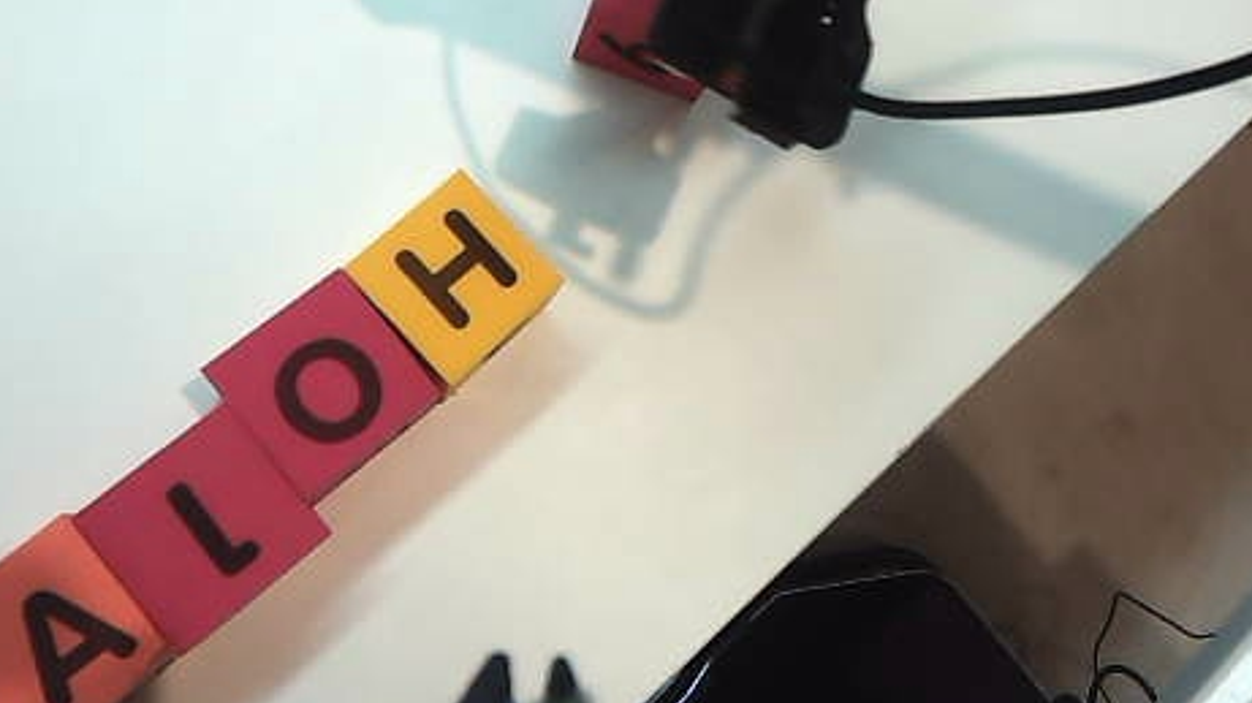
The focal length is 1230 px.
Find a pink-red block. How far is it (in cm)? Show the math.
Pixel: (202, 522)
Edges: (147, 459), (256, 595)
Size in pixels = sqrt((256 - 147)**2 + (595 - 459)**2) = 174 px
True size ~ 5.1 cm
Depth = focal length * true size / size in pixels = 1230 * 5.1 / 174 = 36.1 cm
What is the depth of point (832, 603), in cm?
116.3
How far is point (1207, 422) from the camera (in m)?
1.352
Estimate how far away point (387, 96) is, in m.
0.456
